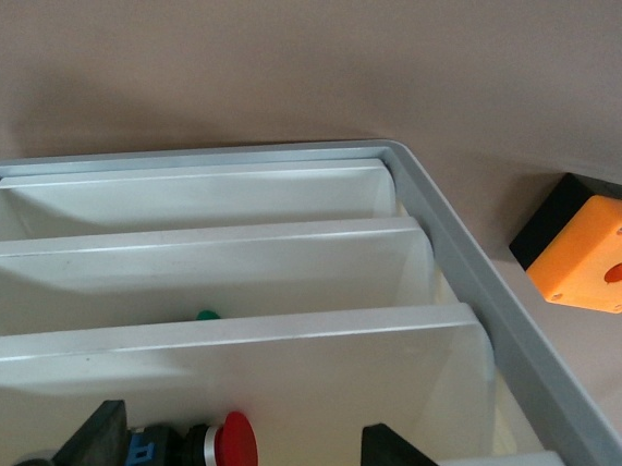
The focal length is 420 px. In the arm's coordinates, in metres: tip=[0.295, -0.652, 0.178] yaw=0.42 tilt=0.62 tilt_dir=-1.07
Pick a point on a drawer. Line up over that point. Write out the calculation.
Drawer: at (253, 360)
Spot straight below the gripper: (249, 364)
Error right in the picture ≈ 0.002 m
Error up in the picture ≈ 0.002 m
Picture right, in the arm's axes = (cos(yaw), sin(yaw)) = (cos(0.42), sin(0.42)) = (0.913, 0.408)
Picture up, in the arm's axes = (-sin(yaw), cos(yaw)) = (-0.408, 0.913)
Move = error right × picture right + error up × picture up = 0.002 × (0.913, 0.408) + 0.002 × (-0.408, 0.913) = (0.001, 0.003) m
Goal = tip + move = (0.295, -0.652) + (0.001, 0.003) = (0.296, -0.649) m
Length of the move = √(0.001² + 0.003²) = 0.003 m
Lined up before moving (within 0.02 m)? 0.003 < 0.02, so yes
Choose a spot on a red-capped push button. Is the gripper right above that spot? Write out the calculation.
Red-capped push button: at (203, 451)
Spot straight below the gripper: (249, 364)
Error right in the picture ≈ -0.026 m
Error up in the picture ≈ -0.051 m
Picture right, in the arm's axes = (cos(yaw), sin(yaw)) = (cos(0.42), sin(0.42)) = (0.913, 0.408)
Picture up, in the arm's axes = (-sin(yaw), cos(yaw)) = (-0.408, 0.913)
Move = error right × picture right + error up × picture up = -0.026 × (0.913, 0.408) + (-0.051) × (-0.408, 0.913) = (-0.003, -0.057) m
Goal = tip + move = (0.295, -0.652) + (-0.003, -0.057) = (0.292, -0.709) m
Length of the move = √((-0.003)² + (-0.057)²) = 0.057 m
Lined up (within 0.02 m)? 0.057 ≥ 0.02, so no
